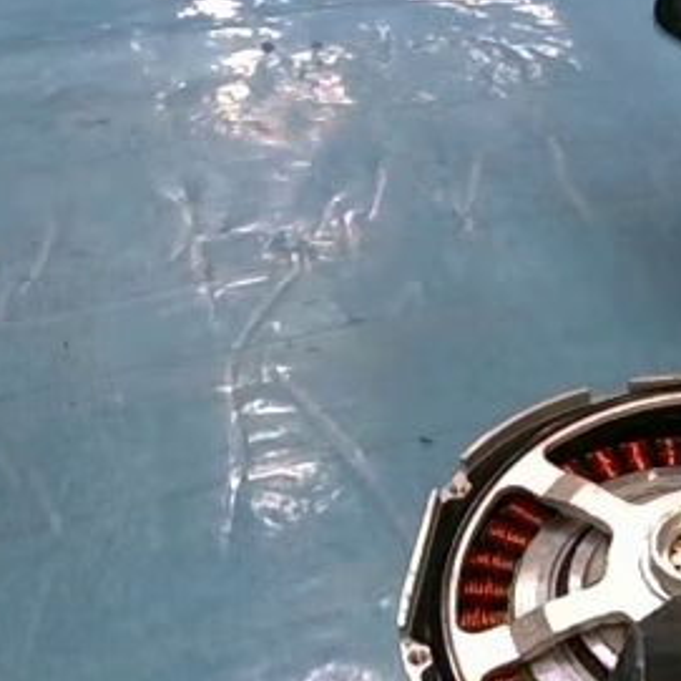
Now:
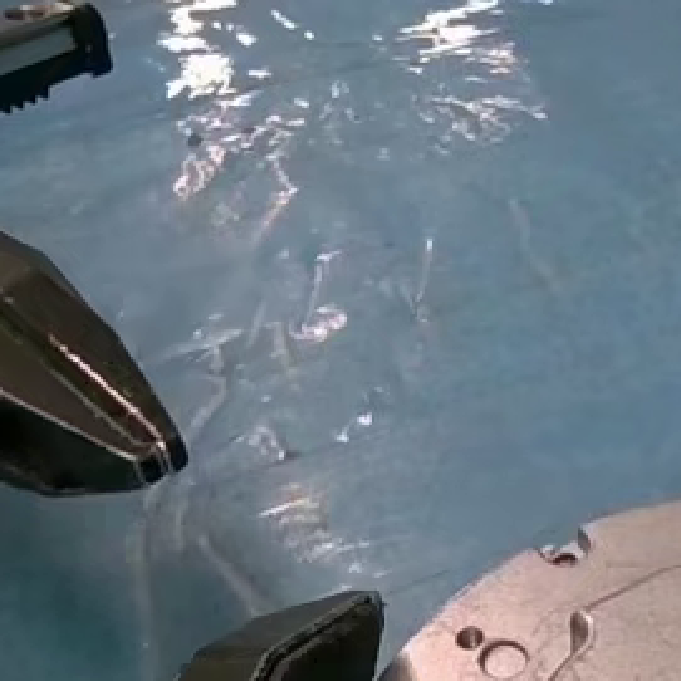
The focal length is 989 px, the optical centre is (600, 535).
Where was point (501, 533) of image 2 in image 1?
[529, 400]
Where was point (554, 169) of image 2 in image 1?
[589, 116]
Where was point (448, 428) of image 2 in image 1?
[489, 315]
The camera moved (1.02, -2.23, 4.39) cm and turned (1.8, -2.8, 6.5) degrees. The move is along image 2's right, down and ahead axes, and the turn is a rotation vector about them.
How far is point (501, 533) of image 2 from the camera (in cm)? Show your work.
Match in image 1: (529, 400)
Lens distortion: small
Corrected for the turn = (529, 400) rotated by (-1.8, 2.8, -6.5) degrees = (565, 438)
Disparity in y = 438 − 533 = -95 px
Pixels from centre = 438 − 535 = -97 px
Depth = (focal length × move down − pixels from centre × move ahead) / disparity = (989 × (-2.23) − (-97) × 4.39) / (-95) = (-2205.47 − (-425.83)) / (-95) = -1779.64 / (-95) = 18.7 cm
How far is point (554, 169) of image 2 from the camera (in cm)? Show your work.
Match in image 1: (589, 116)
Lens distortion: small
Corrected for the turn = (589, 116) rotated by (-1.8, 2.8, -6.5) degrees = (592, 153)
Disparity in x = 592 − 554 = 38 px
Pixels from centre = 592 − 600 = -8 px
Depth = (focal length × move right − pixels from centre × move ahead) / disparity = (989 × 1.02 − (-8) × 4.39) / 38 = (1008.78 − (-35.12)) / 38 = 1043.9 / 38 = 27.5 cm
